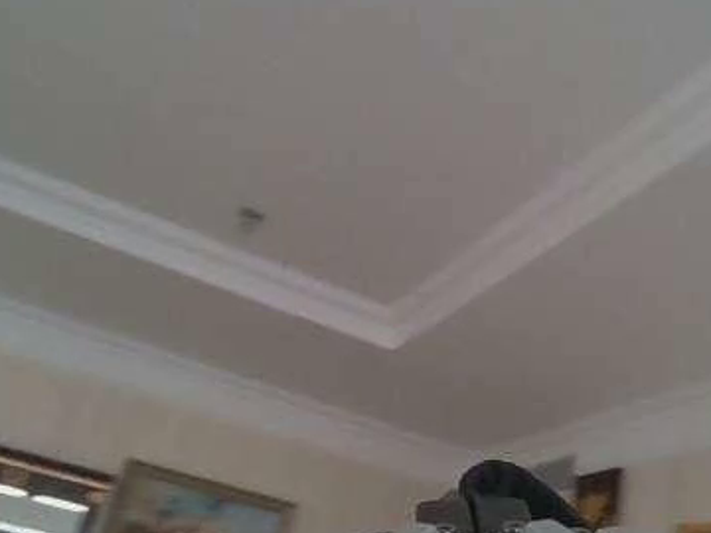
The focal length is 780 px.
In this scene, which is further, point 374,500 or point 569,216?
point 374,500

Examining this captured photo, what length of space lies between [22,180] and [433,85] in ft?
4.992

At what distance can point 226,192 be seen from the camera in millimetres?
2555

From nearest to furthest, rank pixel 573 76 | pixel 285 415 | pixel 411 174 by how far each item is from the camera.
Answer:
pixel 573 76 < pixel 411 174 < pixel 285 415

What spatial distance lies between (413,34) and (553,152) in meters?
0.499

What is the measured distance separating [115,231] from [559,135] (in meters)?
1.591

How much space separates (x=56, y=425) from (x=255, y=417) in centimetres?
87.3

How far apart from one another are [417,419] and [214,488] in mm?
1008

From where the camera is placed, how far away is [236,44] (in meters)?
1.945

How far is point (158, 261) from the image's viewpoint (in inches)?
111.01

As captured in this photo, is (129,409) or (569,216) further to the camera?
(129,409)

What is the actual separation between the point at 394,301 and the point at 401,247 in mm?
403

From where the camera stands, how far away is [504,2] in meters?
1.643

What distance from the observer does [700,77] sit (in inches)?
65.65

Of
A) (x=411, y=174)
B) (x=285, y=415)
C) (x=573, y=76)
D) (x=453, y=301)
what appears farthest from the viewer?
(x=285, y=415)

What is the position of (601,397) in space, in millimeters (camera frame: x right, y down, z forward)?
(996, 531, 3056)

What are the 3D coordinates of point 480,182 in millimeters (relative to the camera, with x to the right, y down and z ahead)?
(354, -234, 2194)

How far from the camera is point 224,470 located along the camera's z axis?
11.814ft

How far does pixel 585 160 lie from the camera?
6.590ft

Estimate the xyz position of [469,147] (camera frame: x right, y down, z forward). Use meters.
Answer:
(0.303, -0.314, 2.079)

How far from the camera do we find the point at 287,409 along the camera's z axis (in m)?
3.814

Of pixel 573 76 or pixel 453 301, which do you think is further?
pixel 453 301

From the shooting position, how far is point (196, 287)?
2.941 metres
